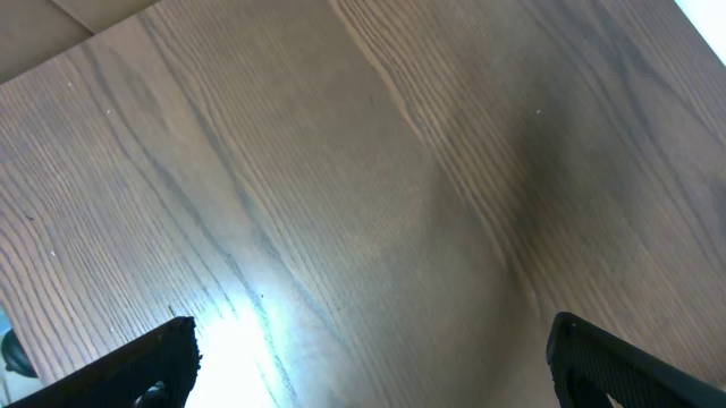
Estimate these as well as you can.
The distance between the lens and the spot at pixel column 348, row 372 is 37 centimetres.
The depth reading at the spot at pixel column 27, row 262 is 37 centimetres.
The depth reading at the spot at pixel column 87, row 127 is 38 centimetres.
